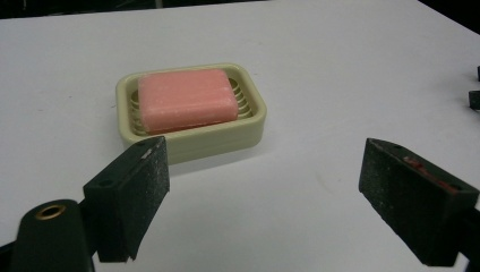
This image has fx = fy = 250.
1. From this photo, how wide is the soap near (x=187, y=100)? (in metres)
0.073 metres
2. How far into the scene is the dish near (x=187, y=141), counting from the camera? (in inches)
7.5 inches
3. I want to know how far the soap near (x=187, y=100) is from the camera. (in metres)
0.193 metres
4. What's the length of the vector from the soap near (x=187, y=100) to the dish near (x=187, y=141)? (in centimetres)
3.2 centimetres
